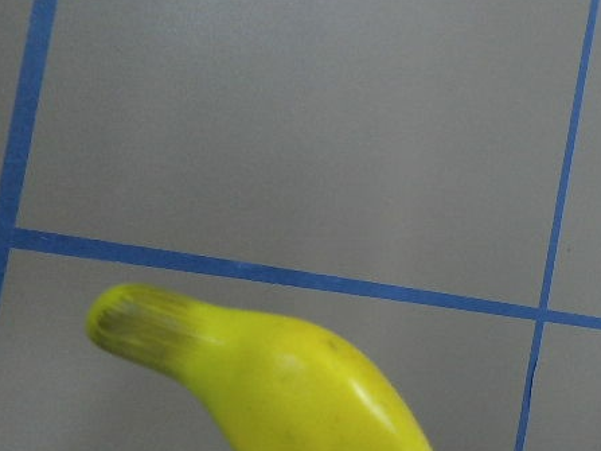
(1) Report the depth value at the spot at (484, 10). In centimeters, please.
Solution: 44.6 cm
(2) Report the depth value at the spot at (547, 229). In centimeters, please.
Solution: 49.5 cm
(3) Report the depth value at the spot at (565, 6). In centimeters, please.
Solution: 48.7 cm
(4) Report the depth value at the spot at (566, 236). In centimeters, please.
Solution: 50.7 cm
(5) Report the depth value at the spot at (213, 313). In centimeters, please.
Solution: 15.9 cm
(6) Report the depth value at the spot at (457, 160). In centimeters, please.
Solution: 44.4 cm
(7) I'd like the distance from the camera to the spot at (433, 113). In centimeters, please.
Solution: 43.0 cm
(8) how far away is the spot at (457, 160) from the spot at (547, 229)
In centimeters, please.
Solution: 11.3 cm
